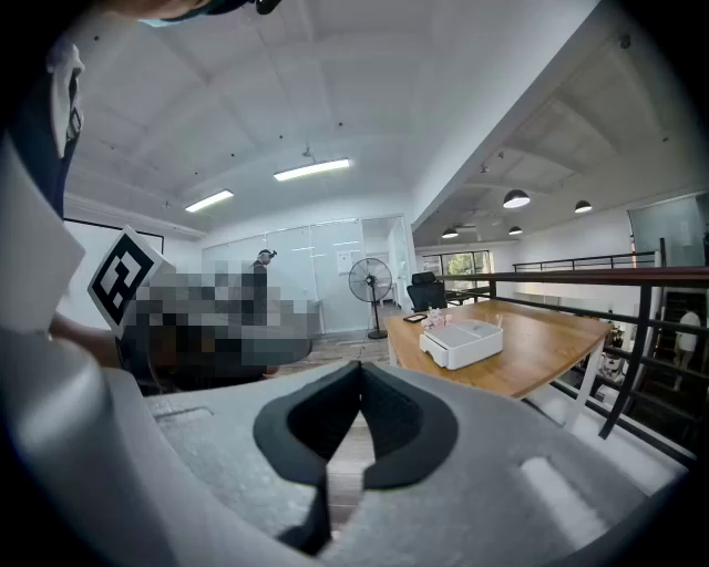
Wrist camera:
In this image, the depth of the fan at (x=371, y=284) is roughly 10 feet.
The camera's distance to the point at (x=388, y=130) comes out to 8 feet.
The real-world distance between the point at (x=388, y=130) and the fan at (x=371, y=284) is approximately 10 feet.
